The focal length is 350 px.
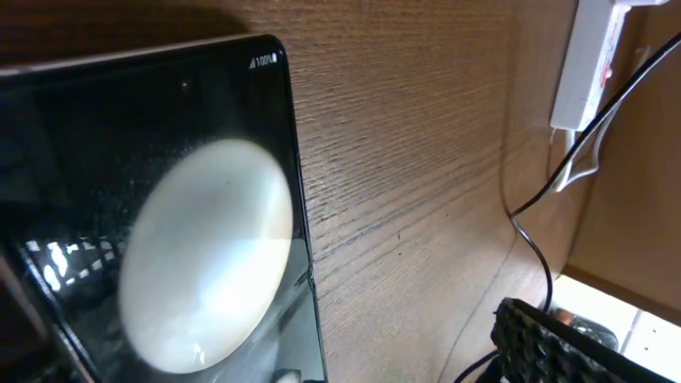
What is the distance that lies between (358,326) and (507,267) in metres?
0.248

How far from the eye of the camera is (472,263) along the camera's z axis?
0.274 metres

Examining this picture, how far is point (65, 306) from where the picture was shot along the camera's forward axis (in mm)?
63

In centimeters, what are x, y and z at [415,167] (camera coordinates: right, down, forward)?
(3.6, -1.2, 16.8)

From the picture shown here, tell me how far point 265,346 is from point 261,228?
0.142ft

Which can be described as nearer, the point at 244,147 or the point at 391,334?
the point at 244,147

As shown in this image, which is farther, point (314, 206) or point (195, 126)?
point (314, 206)

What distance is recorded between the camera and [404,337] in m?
0.220

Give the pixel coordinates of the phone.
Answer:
[161,214]

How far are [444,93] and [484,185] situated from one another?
0.327 ft

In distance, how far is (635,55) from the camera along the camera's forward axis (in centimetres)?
54.4

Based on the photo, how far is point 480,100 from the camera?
19.9 centimetres

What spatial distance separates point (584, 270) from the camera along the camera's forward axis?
0.712 m

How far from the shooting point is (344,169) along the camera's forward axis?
13.2 centimetres

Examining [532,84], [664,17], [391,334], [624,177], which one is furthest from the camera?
[624,177]

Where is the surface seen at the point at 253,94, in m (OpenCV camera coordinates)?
(-0.021, -0.024, 0.083)

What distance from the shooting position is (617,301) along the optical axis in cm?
67.6

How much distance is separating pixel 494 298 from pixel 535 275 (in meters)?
0.179
